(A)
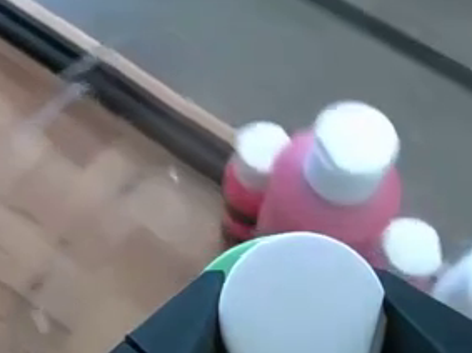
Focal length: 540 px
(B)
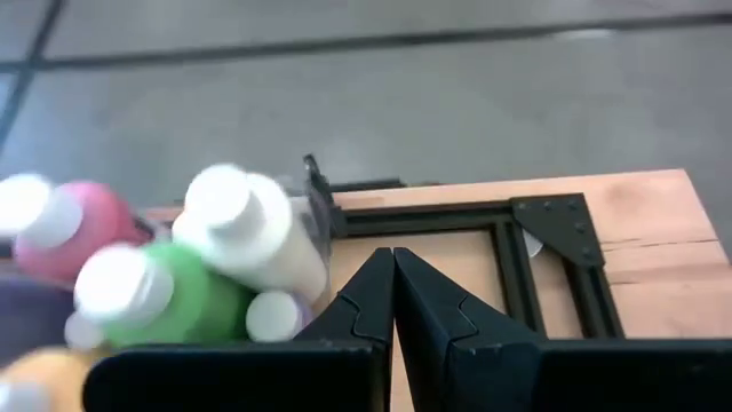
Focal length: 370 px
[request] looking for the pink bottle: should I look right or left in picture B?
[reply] Left.
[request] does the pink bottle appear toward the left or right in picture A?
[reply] Right.
